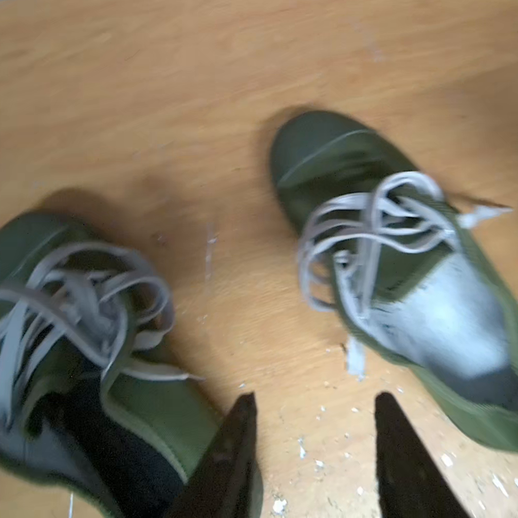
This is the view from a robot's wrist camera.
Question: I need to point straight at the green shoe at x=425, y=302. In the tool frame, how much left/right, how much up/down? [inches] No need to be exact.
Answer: right by 3 inches / down by 3 inches

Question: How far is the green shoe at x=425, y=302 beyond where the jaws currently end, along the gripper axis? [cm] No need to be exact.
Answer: roughly 13 centimetres

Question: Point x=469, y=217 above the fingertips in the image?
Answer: yes

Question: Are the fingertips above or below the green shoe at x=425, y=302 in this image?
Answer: below

